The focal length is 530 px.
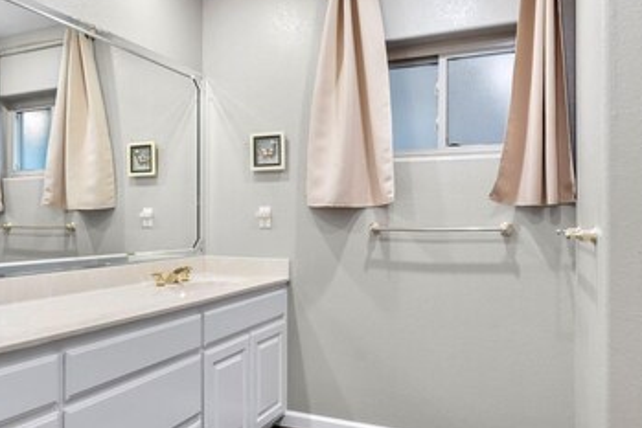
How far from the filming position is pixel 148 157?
2662 mm

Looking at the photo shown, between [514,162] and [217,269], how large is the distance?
1.63 m

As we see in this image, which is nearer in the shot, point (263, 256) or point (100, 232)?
point (100, 232)

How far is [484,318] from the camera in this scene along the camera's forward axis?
8.21 feet

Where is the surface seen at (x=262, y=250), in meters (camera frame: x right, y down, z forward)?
(-0.34, 0.21, 2.89)

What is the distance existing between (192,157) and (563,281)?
1.97m

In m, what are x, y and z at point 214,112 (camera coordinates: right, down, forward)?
(-0.63, -0.58, 3.02)

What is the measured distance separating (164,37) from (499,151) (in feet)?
5.82

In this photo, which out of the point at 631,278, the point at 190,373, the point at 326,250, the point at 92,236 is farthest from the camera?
the point at 326,250

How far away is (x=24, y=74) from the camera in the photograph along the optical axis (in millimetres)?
1992

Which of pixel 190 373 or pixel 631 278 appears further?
pixel 190 373

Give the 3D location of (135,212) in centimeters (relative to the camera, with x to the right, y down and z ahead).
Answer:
(-94, -1, 258)

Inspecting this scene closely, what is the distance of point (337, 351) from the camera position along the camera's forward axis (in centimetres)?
273

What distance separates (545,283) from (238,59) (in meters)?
1.95

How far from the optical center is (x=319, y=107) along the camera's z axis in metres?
2.70

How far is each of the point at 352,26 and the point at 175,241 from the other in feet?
4.72

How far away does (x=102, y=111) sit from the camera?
2.40 meters

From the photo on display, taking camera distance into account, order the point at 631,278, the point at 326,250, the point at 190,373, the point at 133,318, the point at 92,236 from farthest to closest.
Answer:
the point at 326,250 > the point at 92,236 > the point at 190,373 > the point at 133,318 > the point at 631,278

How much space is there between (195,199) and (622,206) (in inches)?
85.4

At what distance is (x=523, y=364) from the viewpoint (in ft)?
8.04

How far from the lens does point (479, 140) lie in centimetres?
260

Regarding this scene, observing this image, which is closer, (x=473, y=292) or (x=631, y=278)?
(x=631, y=278)

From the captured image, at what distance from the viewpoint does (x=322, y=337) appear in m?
2.76
